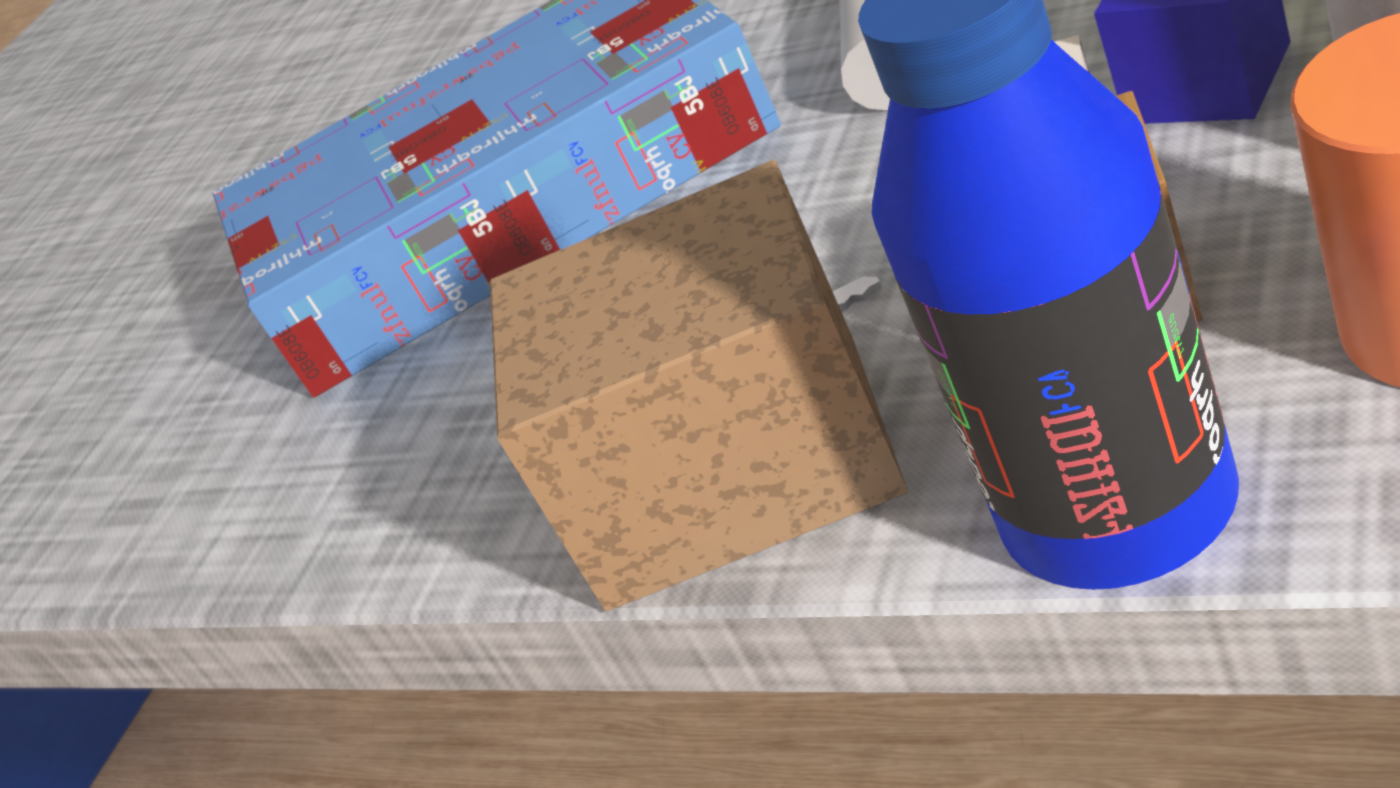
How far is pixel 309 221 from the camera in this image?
0.51 metres

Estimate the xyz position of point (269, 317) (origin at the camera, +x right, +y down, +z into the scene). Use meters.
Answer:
(-0.126, -0.022, 0.493)

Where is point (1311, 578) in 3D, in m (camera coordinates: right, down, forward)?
(0.115, 0.035, 0.318)

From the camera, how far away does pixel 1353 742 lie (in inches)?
45.51

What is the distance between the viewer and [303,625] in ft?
1.42

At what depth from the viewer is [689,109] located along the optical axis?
0.51 metres

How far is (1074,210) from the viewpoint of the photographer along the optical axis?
282 mm

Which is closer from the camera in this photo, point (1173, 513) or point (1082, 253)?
point (1082, 253)

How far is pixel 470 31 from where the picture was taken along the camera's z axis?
0.68 metres

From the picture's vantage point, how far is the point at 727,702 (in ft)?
4.62

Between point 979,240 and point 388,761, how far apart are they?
1323mm

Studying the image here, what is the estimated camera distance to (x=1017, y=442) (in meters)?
0.32

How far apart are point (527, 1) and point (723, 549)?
367mm

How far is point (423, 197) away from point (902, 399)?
0.558 feet

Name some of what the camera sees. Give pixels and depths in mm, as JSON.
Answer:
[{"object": "cube", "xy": [1193, 55], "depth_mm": 428}, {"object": "box", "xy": [484, 172], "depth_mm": 496}]

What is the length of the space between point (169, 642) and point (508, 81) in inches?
7.93

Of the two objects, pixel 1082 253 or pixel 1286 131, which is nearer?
pixel 1082 253

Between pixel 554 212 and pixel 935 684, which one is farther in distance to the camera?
pixel 554 212
